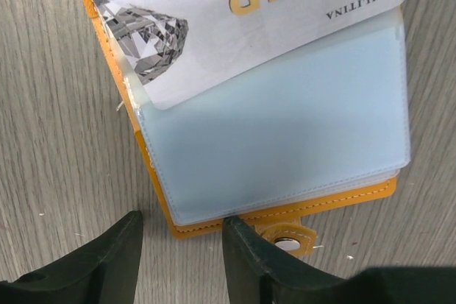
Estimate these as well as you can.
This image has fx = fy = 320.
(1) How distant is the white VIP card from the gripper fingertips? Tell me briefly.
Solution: About 78 mm straight-line.
